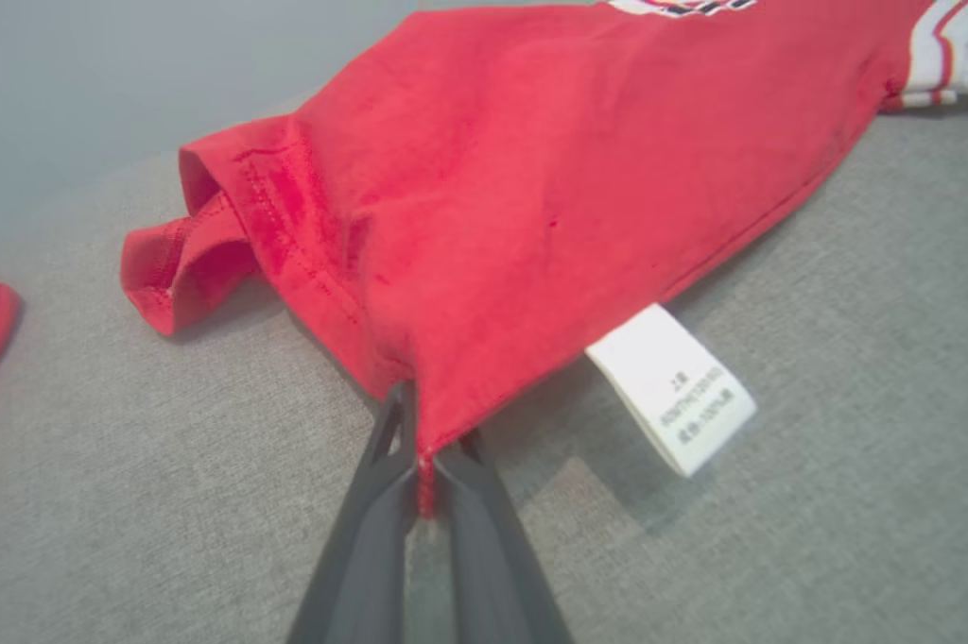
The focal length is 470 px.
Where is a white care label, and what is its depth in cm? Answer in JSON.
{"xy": [712, 399], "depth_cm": 9.4}
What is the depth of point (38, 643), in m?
0.120
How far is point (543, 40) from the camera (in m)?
0.155
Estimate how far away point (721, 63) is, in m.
0.164
